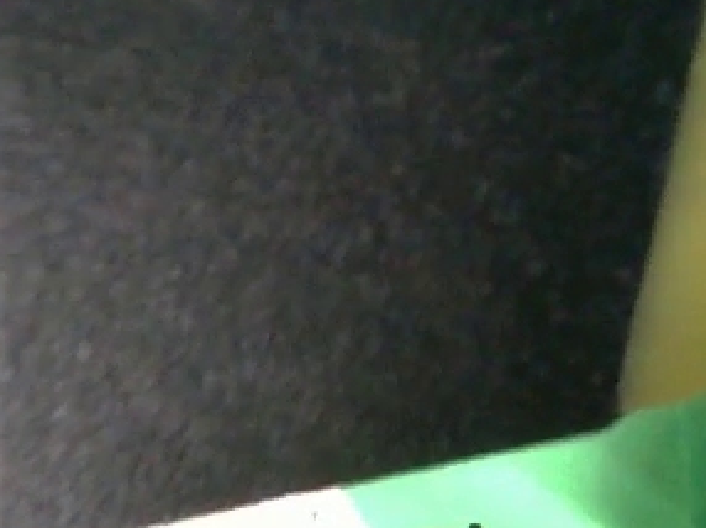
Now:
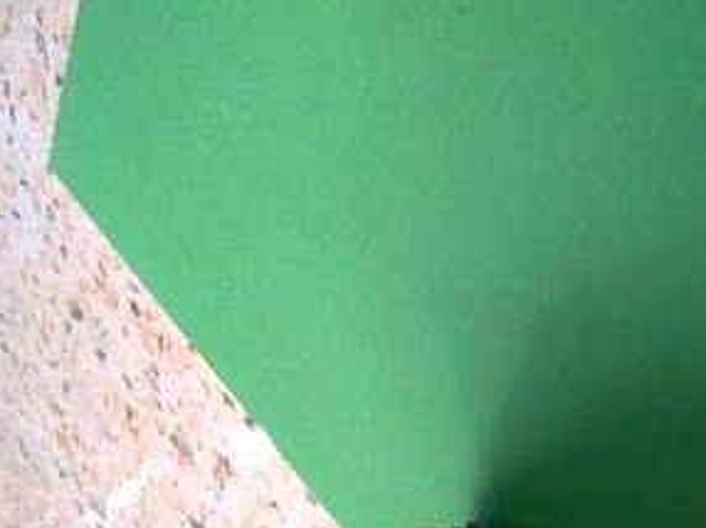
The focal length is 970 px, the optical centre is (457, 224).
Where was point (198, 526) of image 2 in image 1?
out of view
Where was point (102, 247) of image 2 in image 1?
hidden
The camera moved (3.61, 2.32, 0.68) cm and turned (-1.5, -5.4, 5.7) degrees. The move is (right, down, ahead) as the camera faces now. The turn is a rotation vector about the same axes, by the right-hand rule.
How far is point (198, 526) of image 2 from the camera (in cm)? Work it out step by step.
Same point in image 1: out of view, so can't triangulate
Estimated depth ≈ 13.8 cm
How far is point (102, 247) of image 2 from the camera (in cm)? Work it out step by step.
Same point in image 1: hidden, so can't triangulate
Estimated depth ≈ 13.6 cm
